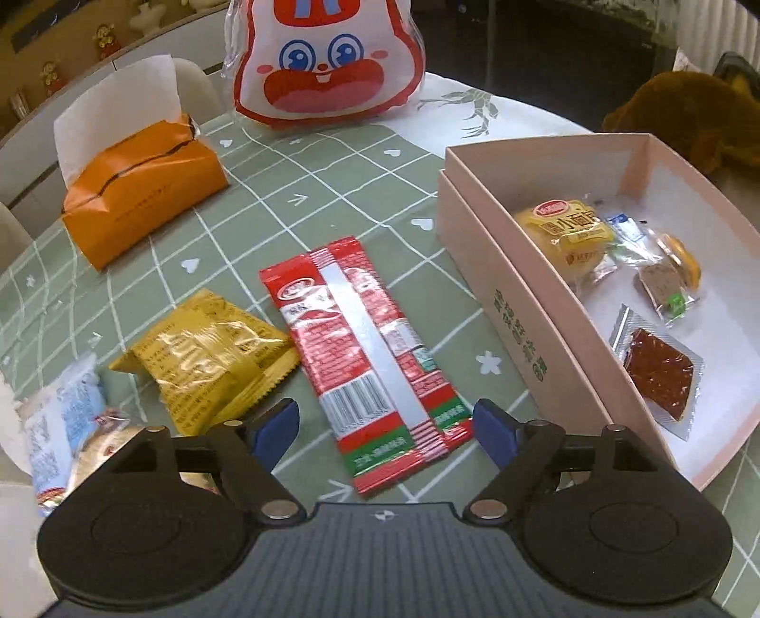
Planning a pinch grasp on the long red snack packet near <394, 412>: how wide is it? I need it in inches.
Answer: 2.3 in.
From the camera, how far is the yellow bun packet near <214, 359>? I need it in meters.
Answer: 0.160 m.
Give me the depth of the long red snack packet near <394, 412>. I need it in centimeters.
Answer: 15.8 cm.
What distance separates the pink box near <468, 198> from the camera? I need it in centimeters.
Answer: 17.1 cm.
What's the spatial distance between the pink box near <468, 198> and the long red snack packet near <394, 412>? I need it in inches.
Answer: 4.4 in.
